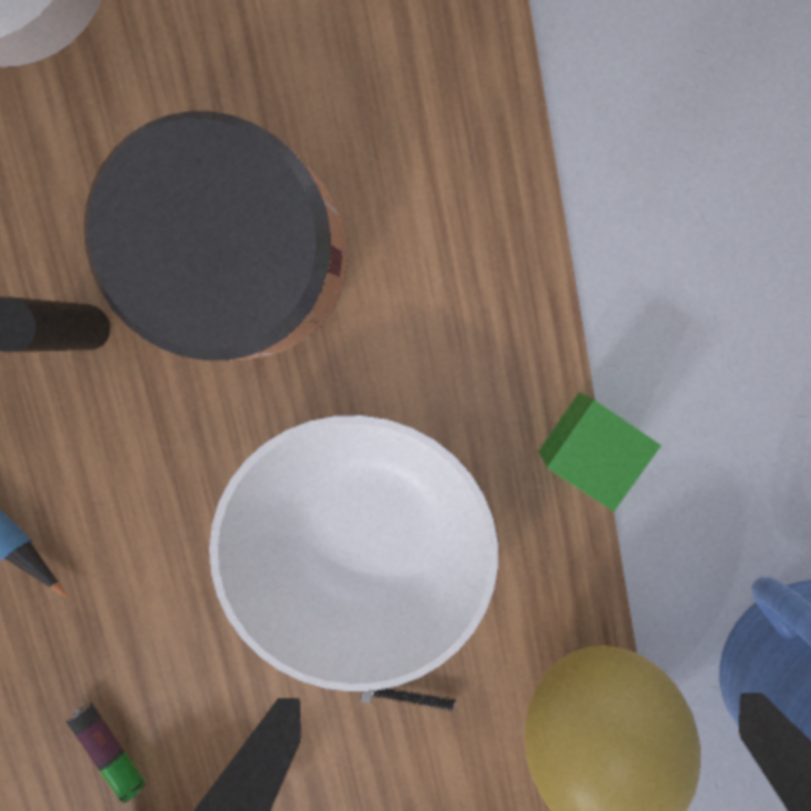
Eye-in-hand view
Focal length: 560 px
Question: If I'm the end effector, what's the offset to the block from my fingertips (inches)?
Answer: 1 in right, 2 in up, 3 in forward

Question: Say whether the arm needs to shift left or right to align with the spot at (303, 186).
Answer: Left

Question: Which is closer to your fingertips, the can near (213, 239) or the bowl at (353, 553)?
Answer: The bowl

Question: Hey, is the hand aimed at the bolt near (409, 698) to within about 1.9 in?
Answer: No

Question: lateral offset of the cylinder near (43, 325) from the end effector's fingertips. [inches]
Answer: 6 in left

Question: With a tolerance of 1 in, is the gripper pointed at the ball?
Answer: No

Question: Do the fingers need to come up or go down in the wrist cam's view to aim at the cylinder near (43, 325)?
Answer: Up

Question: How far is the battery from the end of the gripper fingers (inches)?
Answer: 9 in

